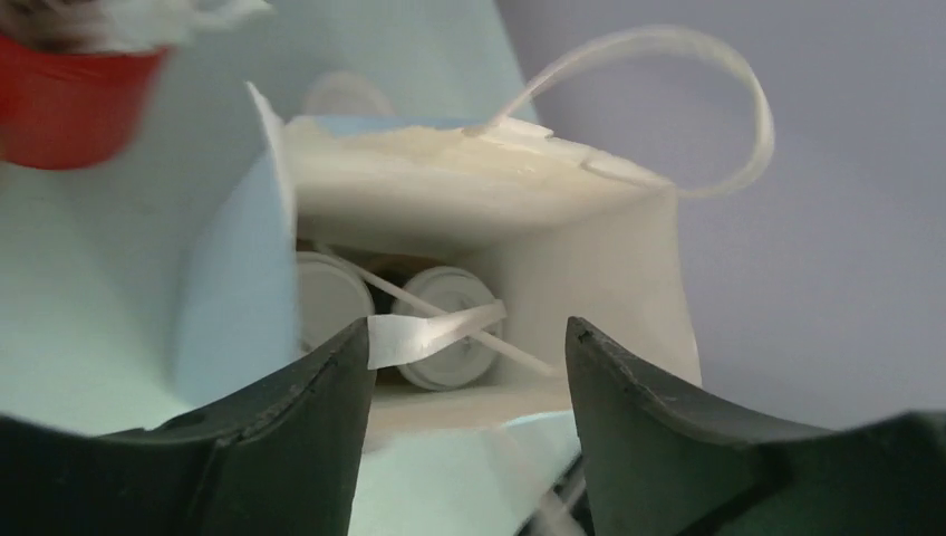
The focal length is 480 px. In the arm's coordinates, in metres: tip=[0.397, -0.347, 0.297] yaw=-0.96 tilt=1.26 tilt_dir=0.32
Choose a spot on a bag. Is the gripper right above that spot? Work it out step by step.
Bag: pixel (494, 198)
Where the gripper would land: (215, 369)
Offset right in the image: about 0.084 m
Offset up in the image: about 0.092 m
Image right, in the arm's axes = (cos(yaw), sin(yaw)) = (cos(-0.96), sin(-0.96)) = (0.574, -0.819)
Image up, in the arm's axes = (-sin(yaw), cos(yaw)) = (0.819, 0.574)
Move = offset right * image right + offset up * image up = 0.084 * (0.574, -0.819) + 0.092 * (0.819, 0.574) = (0.124, -0.016) m
Target = tip + move = (0.397, -0.347) + (0.124, -0.016) = (0.521, -0.363) m
Length of the move = sqrt(0.124^2 + (-0.016)^2) = 0.125 m
Lined up (within 0.02 m)? 0.125 >= 0.02, so no
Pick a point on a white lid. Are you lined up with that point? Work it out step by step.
White lid: pixel (447, 287)
Where the gripper would land: (215, 369)
Offset right in the image: about 0.123 m
Offset up in the image: about 0.060 m
Image right, in the arm's axes = (cos(yaw), sin(yaw)) = (cos(-0.96), sin(-0.96)) = (0.574, -0.819)
Image up, in the arm's axes = (-sin(yaw), cos(yaw)) = (0.819, 0.574)
Move = offset right * image right + offset up * image up = 0.123 * (0.574, -0.819) + 0.060 * (0.819, 0.574) = (0.120, -0.066) m
Target = tip + move = (0.397, -0.347) + (0.120, -0.066) = (0.517, -0.413) m
Length of the move = sqrt(0.120^2 + (-0.066)^2) = 0.137 m
Lined up (within 0.02 m)? 0.137 >= 0.02, so no
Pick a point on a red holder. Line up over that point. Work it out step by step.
Red holder: pixel (74, 95)
Where the gripper would land: (215, 369)
Offset right in the image: about -0.109 m
Offset up in the image: about 0.118 m
Image right, in the arm's axes = (cos(yaw), sin(yaw)) = (cos(-0.96), sin(-0.96)) = (0.574, -0.819)
Image up, in the arm's axes = (-sin(yaw), cos(yaw)) = (0.819, 0.574)
Move = offset right * image right + offset up * image up = -0.109 * (0.574, -0.819) + 0.118 * (0.819, 0.574) = (0.034, 0.157) m
Target = tip + move = (0.397, -0.347) + (0.034, 0.157) = (0.431, -0.190) m
Length of the move = sqrt(0.034^2 + 0.157^2) = 0.161 m
Lined up to begin with (within 0.02 m)? 0.161 >= 0.02, so no
